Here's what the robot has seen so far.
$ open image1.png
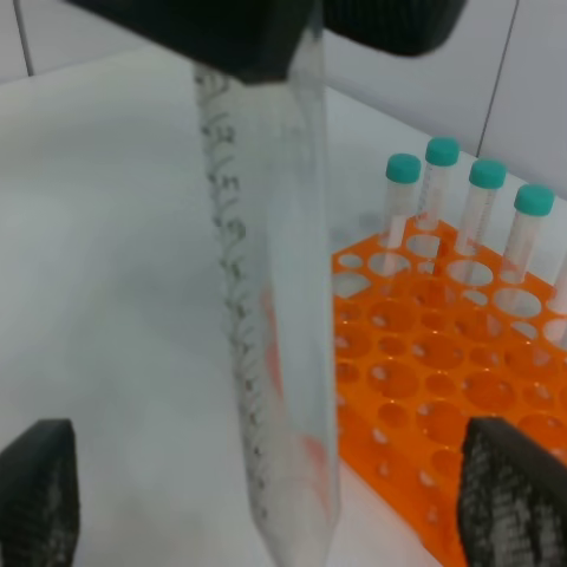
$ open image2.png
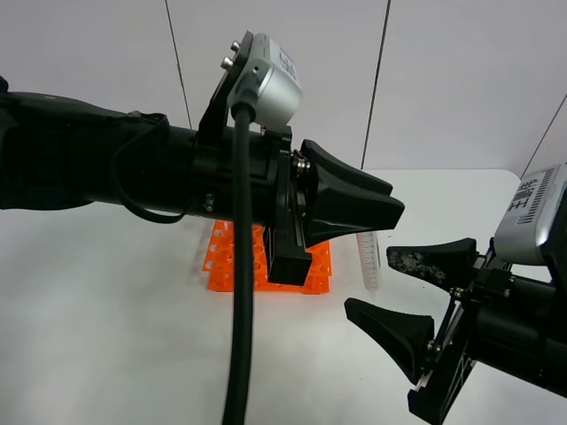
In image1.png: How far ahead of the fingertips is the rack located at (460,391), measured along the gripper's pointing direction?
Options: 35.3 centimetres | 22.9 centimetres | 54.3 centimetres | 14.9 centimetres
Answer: 22.9 centimetres
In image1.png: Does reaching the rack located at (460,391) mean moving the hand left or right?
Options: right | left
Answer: right
